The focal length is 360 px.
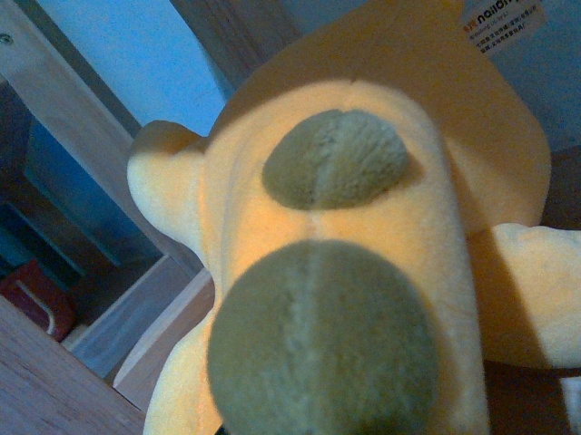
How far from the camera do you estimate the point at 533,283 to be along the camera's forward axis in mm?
93

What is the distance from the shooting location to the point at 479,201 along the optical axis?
10.5 centimetres

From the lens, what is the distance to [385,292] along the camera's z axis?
5.8 centimetres

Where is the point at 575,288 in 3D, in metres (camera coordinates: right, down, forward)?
(0.070, 0.017, 0.088)

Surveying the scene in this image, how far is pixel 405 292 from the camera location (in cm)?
5.9

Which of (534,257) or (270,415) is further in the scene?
(534,257)

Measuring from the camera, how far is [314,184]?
0.06 metres

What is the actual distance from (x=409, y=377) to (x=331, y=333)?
14mm

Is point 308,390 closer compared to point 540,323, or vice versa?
point 308,390

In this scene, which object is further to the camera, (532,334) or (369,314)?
(532,334)

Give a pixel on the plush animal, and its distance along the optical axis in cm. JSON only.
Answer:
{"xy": [363, 272], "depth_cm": 5.8}

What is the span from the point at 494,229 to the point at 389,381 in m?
0.07

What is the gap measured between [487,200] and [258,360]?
3.42 inches

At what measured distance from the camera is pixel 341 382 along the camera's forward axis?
0.05 m

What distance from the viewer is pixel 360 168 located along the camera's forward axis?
61 millimetres

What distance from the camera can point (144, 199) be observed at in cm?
13.5

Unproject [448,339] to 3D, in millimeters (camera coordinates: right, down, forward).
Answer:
(26, 19, 58)
